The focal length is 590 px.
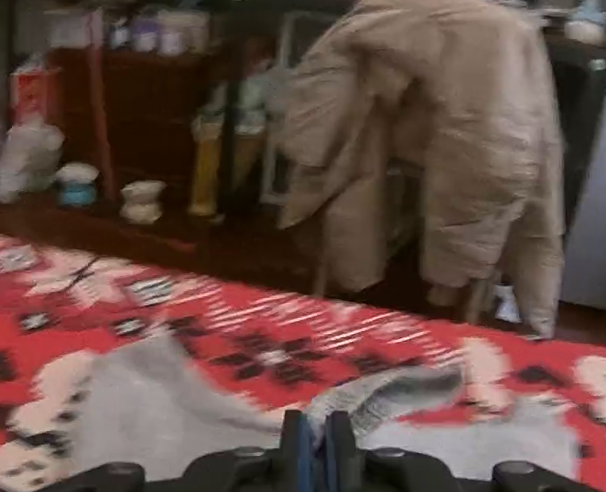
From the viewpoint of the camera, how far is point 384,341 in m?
0.425

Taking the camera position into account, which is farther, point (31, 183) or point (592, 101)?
point (31, 183)

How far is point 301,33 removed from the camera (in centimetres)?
178.5

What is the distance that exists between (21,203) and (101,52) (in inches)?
21.76

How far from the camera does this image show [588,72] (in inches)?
51.83

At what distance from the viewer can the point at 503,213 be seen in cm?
100.2

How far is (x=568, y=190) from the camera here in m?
1.432

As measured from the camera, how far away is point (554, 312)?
3.537 feet

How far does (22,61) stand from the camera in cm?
212.9

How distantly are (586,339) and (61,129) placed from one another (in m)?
1.707

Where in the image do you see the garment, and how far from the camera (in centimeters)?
[170, 403], 30.4 centimeters

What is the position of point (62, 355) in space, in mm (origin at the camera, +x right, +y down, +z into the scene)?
(-156, 69, 356)

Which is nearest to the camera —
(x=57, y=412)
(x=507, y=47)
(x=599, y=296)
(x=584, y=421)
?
(x=57, y=412)

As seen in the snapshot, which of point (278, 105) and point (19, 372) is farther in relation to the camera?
point (278, 105)

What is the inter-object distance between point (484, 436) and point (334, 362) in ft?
0.395

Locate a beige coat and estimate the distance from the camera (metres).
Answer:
[432, 132], 1.041 metres

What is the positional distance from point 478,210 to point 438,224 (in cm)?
8.7

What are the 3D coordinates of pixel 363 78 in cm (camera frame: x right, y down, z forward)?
(10.9, -30.8, 105.1)

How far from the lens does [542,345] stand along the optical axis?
1.449 ft
